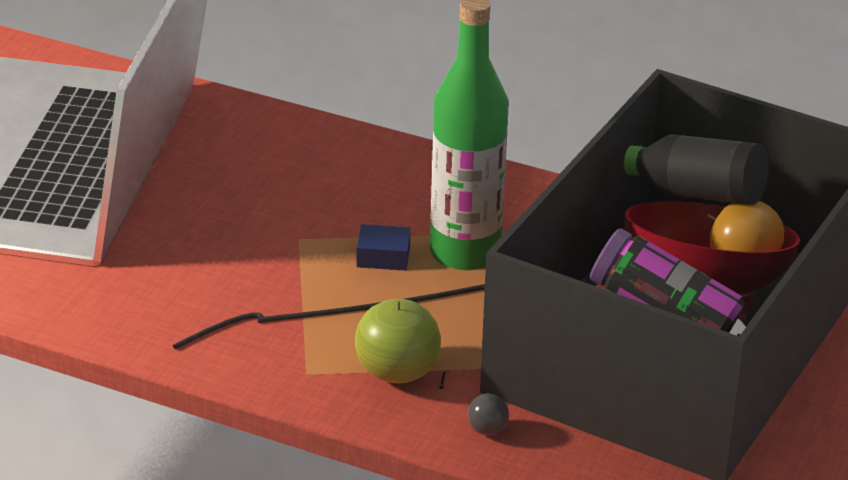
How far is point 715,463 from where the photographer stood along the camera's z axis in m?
2.163

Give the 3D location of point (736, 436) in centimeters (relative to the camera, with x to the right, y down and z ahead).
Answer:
(29.0, 18.2, 215.5)

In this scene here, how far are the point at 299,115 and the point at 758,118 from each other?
1.821 feet

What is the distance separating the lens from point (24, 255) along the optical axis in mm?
2429

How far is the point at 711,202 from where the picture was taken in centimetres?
248.7

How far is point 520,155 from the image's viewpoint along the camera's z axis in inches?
151.56

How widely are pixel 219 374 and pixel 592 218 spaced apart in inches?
16.44

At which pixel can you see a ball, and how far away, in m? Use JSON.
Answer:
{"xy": [488, 414], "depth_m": 2.194}

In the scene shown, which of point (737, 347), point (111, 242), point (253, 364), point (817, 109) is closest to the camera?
point (737, 347)

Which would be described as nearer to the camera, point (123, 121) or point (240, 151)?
point (123, 121)

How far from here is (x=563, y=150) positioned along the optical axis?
12.678 ft

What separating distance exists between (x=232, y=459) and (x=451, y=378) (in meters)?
0.998

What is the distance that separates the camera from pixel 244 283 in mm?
2404

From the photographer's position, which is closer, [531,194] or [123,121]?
[123,121]

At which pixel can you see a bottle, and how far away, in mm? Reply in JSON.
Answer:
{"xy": [469, 149], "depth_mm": 2340}

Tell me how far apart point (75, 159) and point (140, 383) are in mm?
373

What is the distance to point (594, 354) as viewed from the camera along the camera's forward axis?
85.36 inches

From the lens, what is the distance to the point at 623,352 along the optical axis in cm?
214.8

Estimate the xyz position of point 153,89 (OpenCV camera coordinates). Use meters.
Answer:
(-0.285, -0.158, 2.441)
